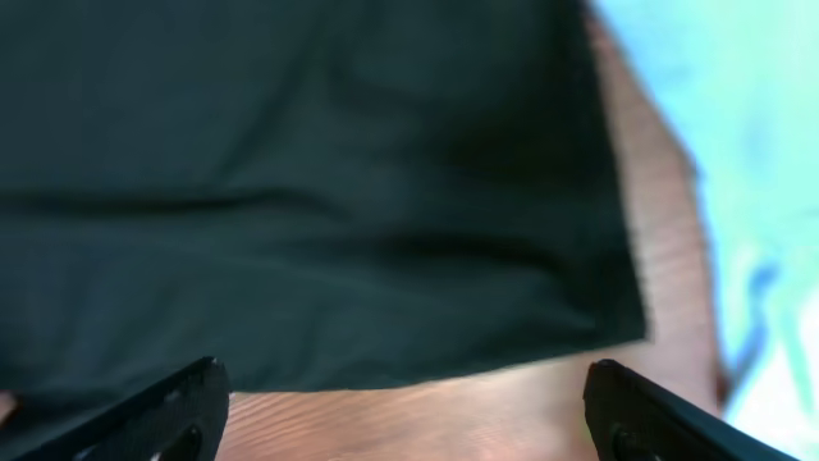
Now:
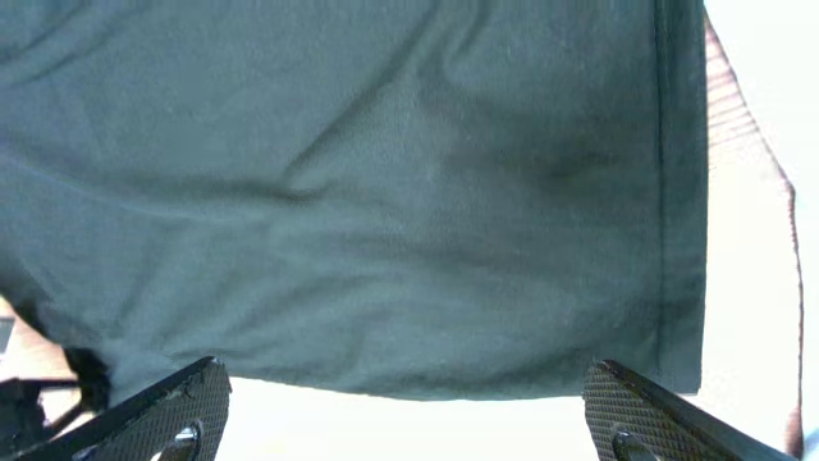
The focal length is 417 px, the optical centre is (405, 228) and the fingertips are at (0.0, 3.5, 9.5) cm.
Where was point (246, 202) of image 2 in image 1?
[180, 214]
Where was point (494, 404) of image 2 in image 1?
[459, 381]
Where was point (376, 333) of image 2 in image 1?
[333, 329]
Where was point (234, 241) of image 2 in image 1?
[172, 256]
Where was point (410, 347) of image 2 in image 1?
[369, 338]
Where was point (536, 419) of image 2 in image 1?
[502, 392]
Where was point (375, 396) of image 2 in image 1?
[339, 390]
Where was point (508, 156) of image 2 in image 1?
[433, 144]
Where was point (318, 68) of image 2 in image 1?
[223, 73]
